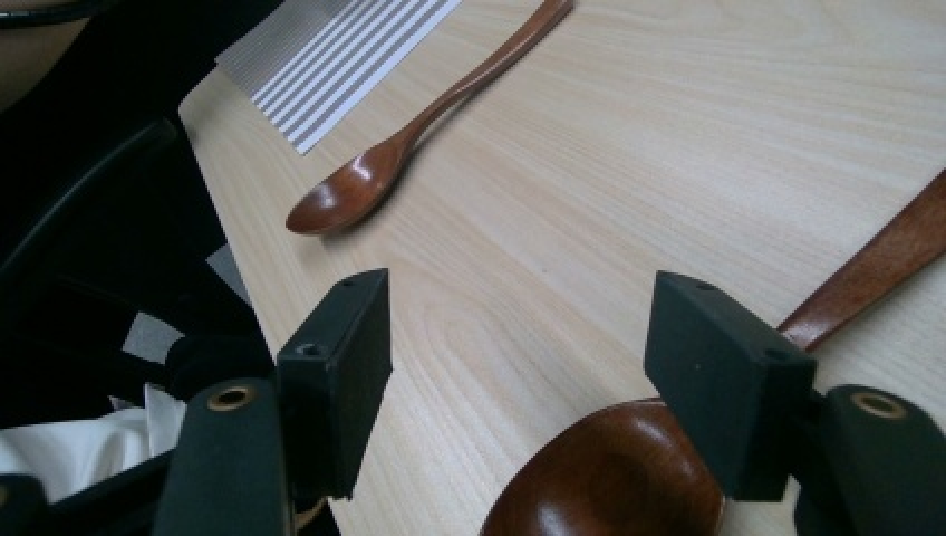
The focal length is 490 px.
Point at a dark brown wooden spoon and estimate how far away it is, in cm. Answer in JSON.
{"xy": [616, 479], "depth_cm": 12.0}
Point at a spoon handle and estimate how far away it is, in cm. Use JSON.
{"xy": [909, 244], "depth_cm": 11.4}
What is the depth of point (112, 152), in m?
0.365
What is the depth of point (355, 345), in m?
0.077
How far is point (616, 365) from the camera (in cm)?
14.1
